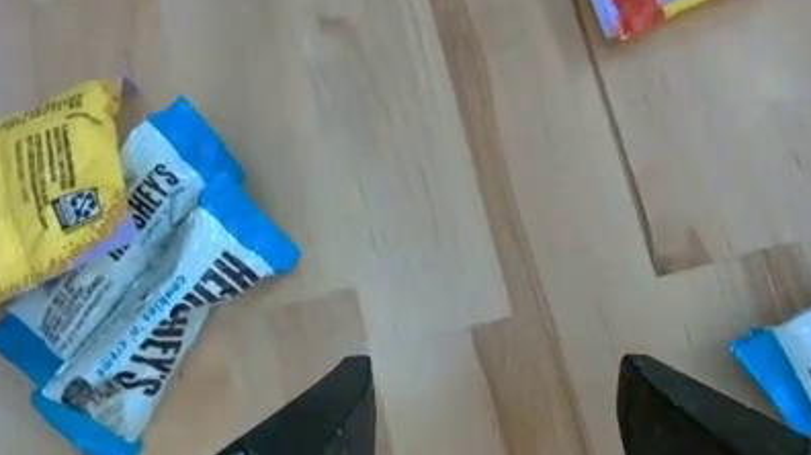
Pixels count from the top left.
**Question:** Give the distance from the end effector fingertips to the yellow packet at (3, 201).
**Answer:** 6.1 in

